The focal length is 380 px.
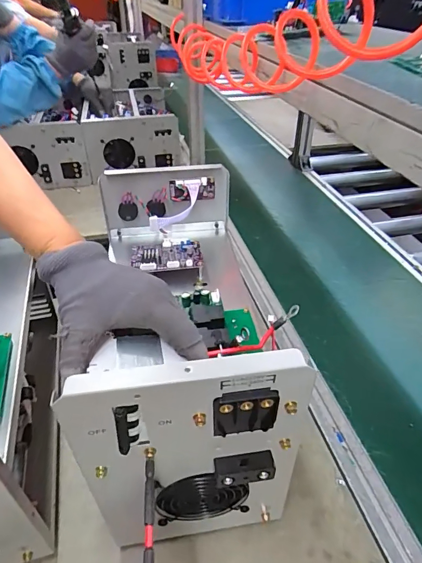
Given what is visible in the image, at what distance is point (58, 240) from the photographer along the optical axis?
0.320 m

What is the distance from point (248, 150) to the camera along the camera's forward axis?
1333 millimetres

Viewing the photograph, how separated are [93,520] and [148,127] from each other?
943 millimetres

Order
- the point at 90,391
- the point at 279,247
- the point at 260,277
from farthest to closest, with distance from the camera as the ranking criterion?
1. the point at 279,247
2. the point at 260,277
3. the point at 90,391

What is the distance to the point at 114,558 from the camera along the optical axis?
410 millimetres

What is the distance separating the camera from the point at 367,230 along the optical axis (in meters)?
0.935

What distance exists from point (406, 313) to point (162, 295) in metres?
0.537

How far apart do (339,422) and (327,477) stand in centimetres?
8.3

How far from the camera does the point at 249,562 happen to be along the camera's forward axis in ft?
1.342

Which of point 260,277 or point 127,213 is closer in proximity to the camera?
point 127,213

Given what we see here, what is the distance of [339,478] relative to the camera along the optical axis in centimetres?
47.5

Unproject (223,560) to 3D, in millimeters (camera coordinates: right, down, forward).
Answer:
(14, 297, 410)

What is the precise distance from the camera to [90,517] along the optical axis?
1.442 ft

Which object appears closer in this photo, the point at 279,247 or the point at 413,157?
the point at 413,157

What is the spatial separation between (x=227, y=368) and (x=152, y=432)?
85mm

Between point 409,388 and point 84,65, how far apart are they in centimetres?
98.2

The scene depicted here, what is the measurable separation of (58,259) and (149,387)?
0.133m

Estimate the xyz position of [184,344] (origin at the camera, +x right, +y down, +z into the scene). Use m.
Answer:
(-0.020, 0.048, 0.292)

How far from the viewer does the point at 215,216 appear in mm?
589

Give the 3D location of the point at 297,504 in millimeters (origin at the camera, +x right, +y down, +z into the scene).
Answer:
(102, 264, 455)

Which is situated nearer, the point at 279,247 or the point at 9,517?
the point at 9,517

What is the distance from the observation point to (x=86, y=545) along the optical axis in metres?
0.418

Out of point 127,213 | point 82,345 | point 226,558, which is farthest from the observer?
point 127,213
